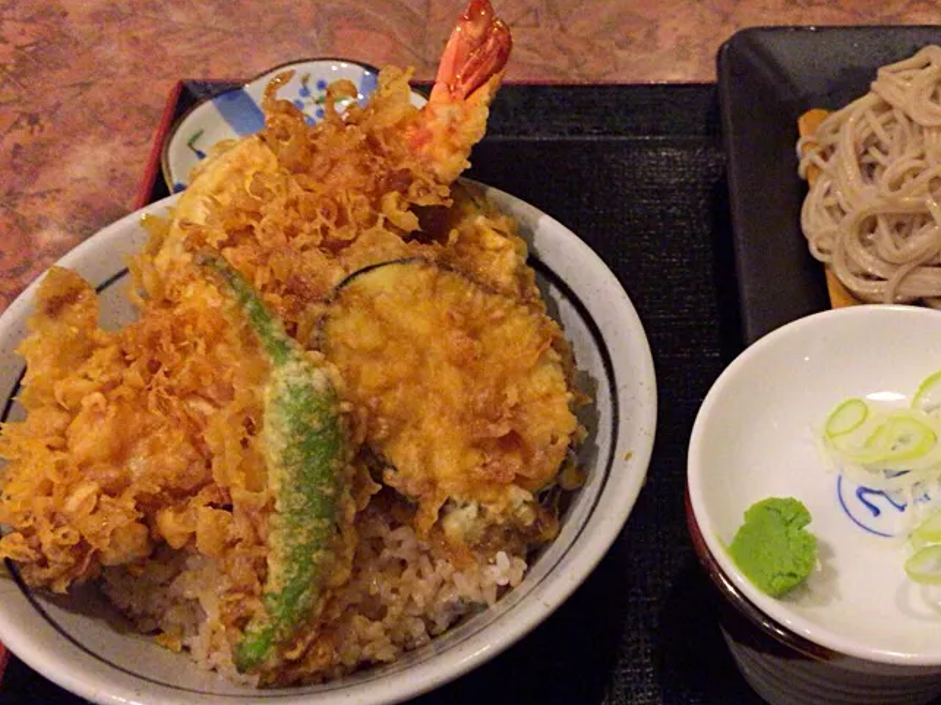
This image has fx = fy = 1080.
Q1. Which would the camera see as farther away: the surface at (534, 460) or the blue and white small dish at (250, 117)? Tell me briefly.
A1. The blue and white small dish at (250, 117), I'd say.

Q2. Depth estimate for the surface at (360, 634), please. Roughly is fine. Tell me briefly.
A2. 22 cm or so.

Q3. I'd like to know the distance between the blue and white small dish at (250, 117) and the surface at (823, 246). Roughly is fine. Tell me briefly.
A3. Around 19 cm, point to point.

